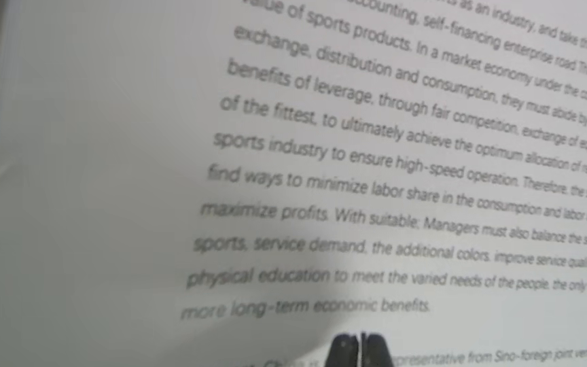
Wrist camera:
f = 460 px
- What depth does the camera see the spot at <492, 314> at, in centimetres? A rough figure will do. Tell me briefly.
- From where the picture was taken, the spot at <492, 314> is about 12cm away.
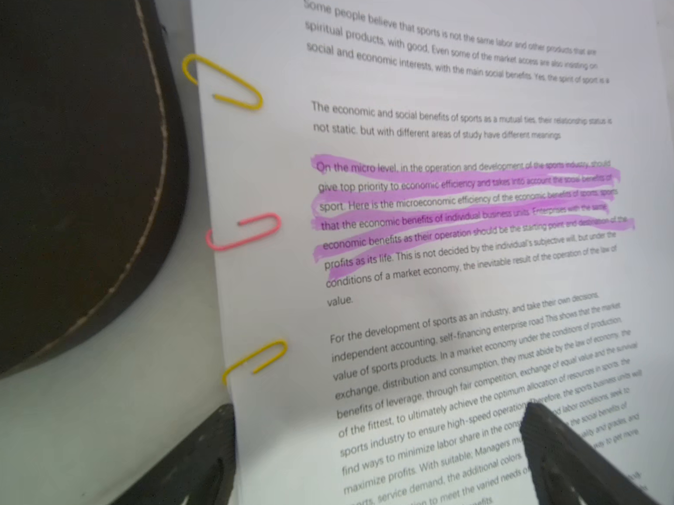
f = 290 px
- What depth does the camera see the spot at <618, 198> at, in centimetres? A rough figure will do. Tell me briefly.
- From where the picture was taken, the spot at <618, 198> is about 12cm away.
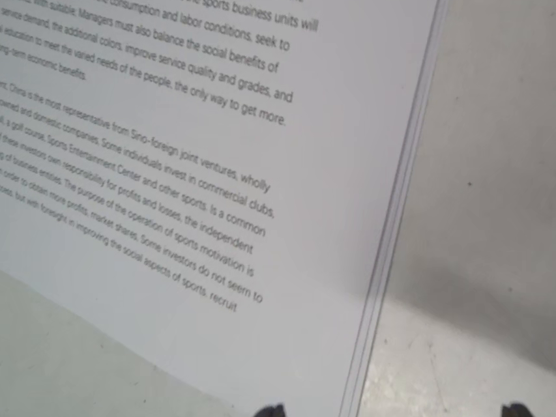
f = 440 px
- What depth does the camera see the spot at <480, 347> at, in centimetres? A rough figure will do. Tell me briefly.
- From where the picture was taken, the spot at <480, 347> is about 11cm away.
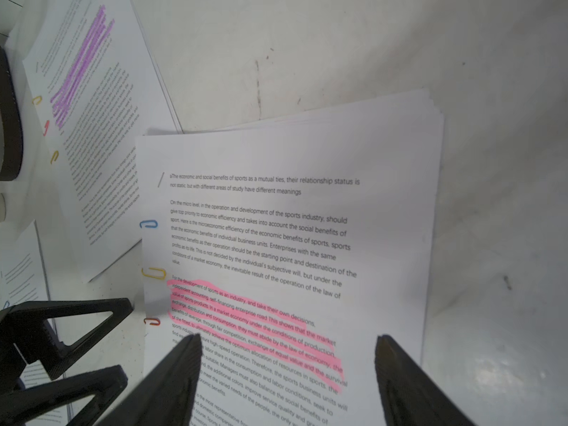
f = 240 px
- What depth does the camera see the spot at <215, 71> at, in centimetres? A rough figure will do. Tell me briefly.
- From where the picture was taken, the spot at <215, 71> is about 17cm away.
